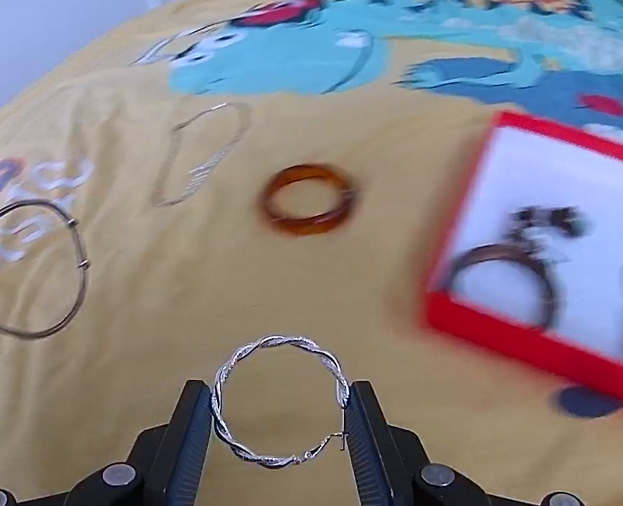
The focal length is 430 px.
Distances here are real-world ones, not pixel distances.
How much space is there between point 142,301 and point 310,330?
0.413ft

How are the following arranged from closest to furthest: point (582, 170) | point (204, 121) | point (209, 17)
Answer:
1. point (582, 170)
2. point (204, 121)
3. point (209, 17)

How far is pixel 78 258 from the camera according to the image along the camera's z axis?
33.8cm

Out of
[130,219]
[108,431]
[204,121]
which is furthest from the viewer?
[204,121]

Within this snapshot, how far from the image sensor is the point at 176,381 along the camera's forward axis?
24.3 centimetres

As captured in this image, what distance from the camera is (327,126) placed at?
1.345ft

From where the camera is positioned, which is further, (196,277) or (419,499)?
(196,277)

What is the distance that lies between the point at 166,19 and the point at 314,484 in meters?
1.082

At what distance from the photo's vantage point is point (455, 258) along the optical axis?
0.276 m

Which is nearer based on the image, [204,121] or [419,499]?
[419,499]

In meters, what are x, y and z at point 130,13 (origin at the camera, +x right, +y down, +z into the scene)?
(-0.974, -1.360, 2.006)

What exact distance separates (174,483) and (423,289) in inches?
8.60

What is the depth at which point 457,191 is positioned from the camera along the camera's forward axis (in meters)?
0.322

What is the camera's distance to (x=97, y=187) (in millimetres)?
412

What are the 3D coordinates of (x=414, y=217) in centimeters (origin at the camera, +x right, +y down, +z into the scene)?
(7.5, -2.6, 31.0)

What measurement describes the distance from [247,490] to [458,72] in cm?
48.1

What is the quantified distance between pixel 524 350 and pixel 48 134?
2.063ft

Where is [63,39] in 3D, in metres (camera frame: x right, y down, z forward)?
(-1.140, -1.041, 1.634)

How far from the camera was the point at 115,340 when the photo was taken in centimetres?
27.0

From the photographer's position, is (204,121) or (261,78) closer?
(204,121)

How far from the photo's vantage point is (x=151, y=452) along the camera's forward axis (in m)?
0.077

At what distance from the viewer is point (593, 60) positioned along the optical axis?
1.550ft

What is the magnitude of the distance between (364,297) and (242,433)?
111 millimetres
